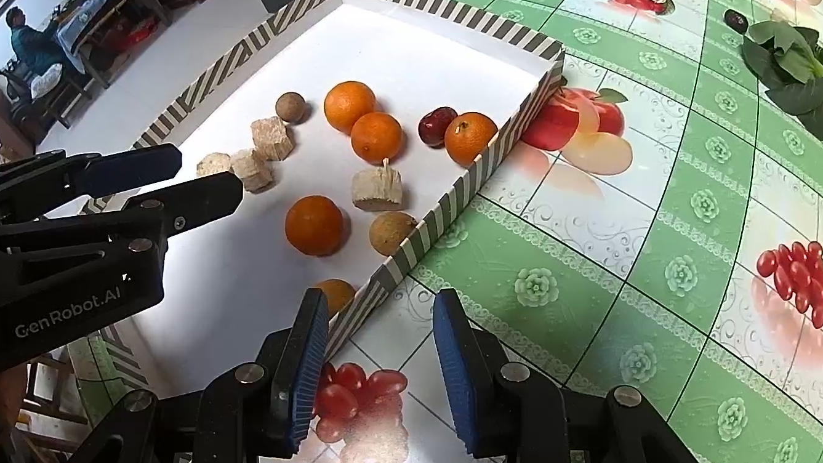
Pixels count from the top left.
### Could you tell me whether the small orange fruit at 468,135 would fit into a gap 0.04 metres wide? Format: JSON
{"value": true}

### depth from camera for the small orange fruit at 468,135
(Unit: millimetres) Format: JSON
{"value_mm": 194}

